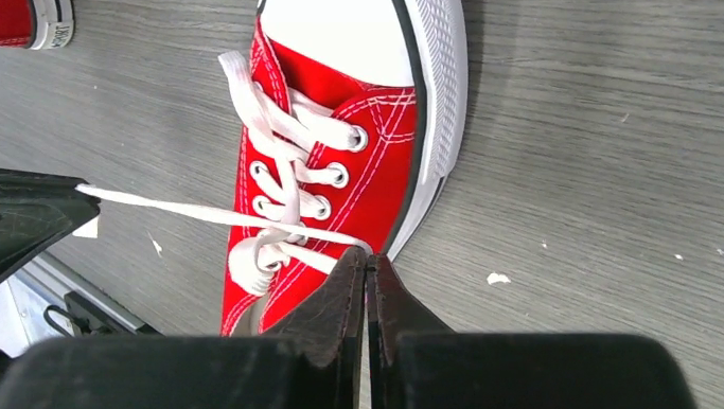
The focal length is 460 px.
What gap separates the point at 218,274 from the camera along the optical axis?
0.327 meters

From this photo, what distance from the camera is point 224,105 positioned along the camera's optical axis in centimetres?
26.4

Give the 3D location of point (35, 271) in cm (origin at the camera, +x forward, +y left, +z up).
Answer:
(55.6, 39.2, -8.1)

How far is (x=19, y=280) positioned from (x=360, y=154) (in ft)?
2.070

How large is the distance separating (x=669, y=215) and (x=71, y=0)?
1.242ft

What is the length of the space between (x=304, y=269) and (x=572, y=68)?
123 millimetres

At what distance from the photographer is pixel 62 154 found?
1.365 feet

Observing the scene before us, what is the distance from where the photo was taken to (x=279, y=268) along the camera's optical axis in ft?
0.619

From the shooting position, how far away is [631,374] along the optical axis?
0.032m

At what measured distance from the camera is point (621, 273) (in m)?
0.166

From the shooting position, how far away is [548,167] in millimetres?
169

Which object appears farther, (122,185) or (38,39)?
(122,185)

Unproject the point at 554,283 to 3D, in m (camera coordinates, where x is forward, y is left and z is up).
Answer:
(0.182, -0.078, -0.032)

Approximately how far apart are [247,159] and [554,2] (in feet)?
0.416

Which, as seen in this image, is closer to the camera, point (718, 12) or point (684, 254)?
point (718, 12)

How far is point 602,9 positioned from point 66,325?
60.0 centimetres

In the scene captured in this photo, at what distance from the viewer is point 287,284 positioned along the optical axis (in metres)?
0.189

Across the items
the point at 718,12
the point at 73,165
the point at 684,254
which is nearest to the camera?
the point at 718,12

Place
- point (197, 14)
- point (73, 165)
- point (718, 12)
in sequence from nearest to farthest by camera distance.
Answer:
point (718, 12)
point (197, 14)
point (73, 165)

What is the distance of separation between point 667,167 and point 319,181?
12.0cm

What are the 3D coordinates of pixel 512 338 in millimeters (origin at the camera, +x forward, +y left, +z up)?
(34, -11, -10)

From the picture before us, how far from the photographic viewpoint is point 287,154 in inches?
7.01
